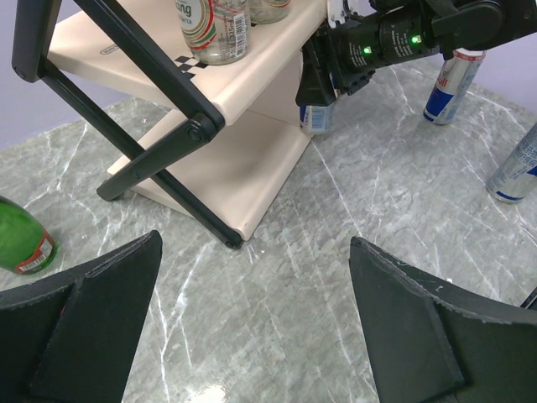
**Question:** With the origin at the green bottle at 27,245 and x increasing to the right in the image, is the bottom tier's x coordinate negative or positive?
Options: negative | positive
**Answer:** positive

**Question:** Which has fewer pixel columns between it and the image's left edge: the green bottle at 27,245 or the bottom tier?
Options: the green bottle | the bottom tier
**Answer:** the green bottle

